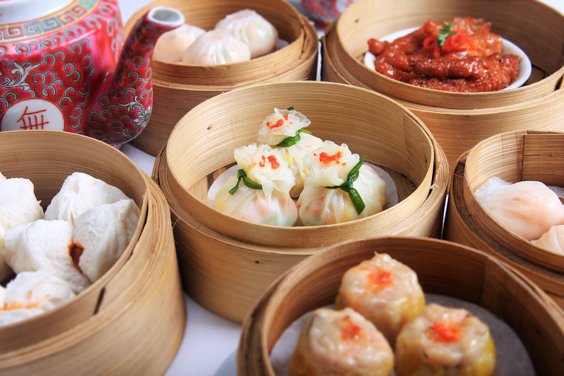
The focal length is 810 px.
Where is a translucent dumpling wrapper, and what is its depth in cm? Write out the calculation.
Position in the image: (382, 293)
Opposite edges: (345, 273), (418, 313)
Apparent span = sqrt((418 - 345)**2 + (313 - 273)**2) = 83 px
Physical span ~ 3.9 cm
Distance from the camera = focal length * physical span / apparent span = 810 * 3.9 / 83 = 38.1 cm
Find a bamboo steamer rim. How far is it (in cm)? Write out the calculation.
Position in the image: (261, 228)
Opposite edges: (168, 176), (432, 176)
Apparent span = 432 - 168 = 264 px
Physical span ~ 14.6 cm
Distance from the camera = focal length * physical span / apparent span = 810 * 14.6 / 264 = 44.8 cm
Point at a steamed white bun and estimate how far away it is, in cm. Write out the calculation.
Position in the image: (44, 251)
Opposite edges: (6, 232), (90, 281)
Apparent span = sqrt((90 - 6)**2 + (281 - 232)**2) = 97 px
Physical span ~ 5.1 cm
Distance from the camera = focal length * physical span / apparent span = 810 * 5.1 / 97 = 42.6 cm
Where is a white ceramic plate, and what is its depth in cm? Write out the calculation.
Position in the image: (506, 50)
Opposite edges: (366, 51), (530, 65)
Apparent span = sqrt((530 - 366)**2 + (65 - 51)**2) = 165 px
Physical span ~ 12.1 cm
Distance from the camera = focal length * physical span / apparent span = 810 * 12.1 / 165 = 59.4 cm
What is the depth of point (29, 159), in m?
0.478
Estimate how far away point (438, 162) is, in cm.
47.2
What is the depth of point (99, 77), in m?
0.484
